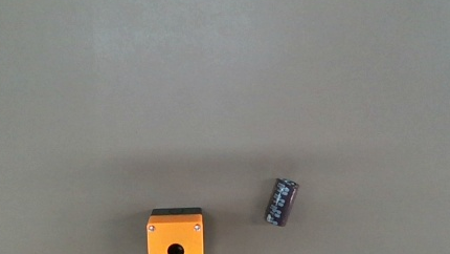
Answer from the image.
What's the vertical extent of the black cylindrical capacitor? 0.026 m
